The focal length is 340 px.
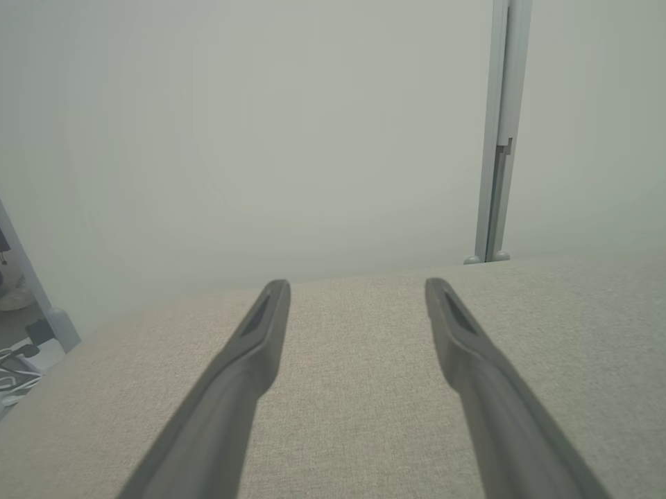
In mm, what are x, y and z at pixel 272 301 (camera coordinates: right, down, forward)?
(-16, 15, 95)

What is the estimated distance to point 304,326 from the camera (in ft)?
1.24

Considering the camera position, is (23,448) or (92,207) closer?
(23,448)

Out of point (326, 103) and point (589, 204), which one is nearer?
point (326, 103)

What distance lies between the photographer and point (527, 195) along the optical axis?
2.422 feet

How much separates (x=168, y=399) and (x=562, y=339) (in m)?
0.37

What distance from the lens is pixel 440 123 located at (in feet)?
2.22

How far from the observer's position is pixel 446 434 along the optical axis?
0.754 feet

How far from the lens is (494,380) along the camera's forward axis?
67mm

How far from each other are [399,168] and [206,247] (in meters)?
0.44

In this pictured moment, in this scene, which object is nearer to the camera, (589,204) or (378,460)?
(378,460)

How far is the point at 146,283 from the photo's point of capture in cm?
76.8

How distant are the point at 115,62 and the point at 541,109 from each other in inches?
31.96

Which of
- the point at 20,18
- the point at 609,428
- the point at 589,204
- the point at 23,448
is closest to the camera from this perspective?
the point at 609,428

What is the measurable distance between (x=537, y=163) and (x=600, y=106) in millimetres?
169

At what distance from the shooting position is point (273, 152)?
2.240 ft

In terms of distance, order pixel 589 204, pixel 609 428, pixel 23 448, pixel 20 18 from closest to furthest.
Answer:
pixel 609 428
pixel 23 448
pixel 20 18
pixel 589 204

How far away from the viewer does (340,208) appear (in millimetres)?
730

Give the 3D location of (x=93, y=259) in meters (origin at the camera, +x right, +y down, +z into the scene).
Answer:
(-0.501, 0.022, 0.742)

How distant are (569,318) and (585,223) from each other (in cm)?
58.3

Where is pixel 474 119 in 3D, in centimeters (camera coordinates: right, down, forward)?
(29.1, -26.7, 67.5)

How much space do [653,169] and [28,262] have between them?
4.588 ft

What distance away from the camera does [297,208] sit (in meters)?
0.72
